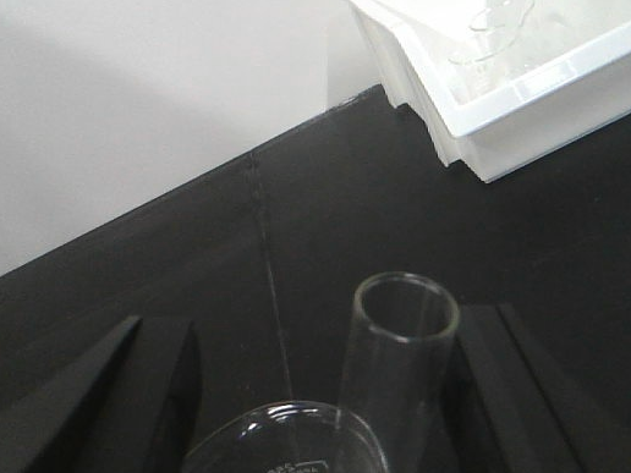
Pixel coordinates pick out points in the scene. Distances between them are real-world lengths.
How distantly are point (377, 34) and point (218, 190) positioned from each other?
231 millimetres

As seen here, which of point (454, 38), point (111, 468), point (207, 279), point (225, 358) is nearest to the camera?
point (111, 468)

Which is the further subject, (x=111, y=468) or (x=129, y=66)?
(x=129, y=66)

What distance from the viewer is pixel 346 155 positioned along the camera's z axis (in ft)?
1.780

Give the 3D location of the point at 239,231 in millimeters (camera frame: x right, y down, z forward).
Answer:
(-66, -4, 524)

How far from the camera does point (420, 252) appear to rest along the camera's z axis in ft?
1.264

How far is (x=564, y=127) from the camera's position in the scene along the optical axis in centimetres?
38.0

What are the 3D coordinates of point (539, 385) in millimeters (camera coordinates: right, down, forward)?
(32, 21, 89)

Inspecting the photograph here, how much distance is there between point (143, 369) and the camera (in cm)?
9.7

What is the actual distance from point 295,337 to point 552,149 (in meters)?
0.205

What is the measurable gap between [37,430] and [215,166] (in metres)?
0.585

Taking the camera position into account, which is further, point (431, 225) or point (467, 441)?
point (431, 225)

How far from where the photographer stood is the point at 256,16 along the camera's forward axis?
0.576 m

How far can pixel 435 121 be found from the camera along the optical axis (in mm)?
412

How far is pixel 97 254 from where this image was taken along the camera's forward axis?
631mm

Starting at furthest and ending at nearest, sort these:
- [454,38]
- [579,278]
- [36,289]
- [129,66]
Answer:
[36,289] > [129,66] > [454,38] > [579,278]

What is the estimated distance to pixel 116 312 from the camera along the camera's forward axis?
510 millimetres

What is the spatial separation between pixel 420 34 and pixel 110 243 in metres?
0.378

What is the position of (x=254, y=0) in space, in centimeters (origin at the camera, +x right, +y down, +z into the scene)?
(-5.8, -22.7, 56.9)

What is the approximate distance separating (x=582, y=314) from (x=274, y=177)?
34.5cm

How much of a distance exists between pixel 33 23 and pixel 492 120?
437 millimetres

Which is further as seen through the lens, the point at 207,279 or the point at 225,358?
the point at 207,279

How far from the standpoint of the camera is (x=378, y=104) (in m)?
0.602
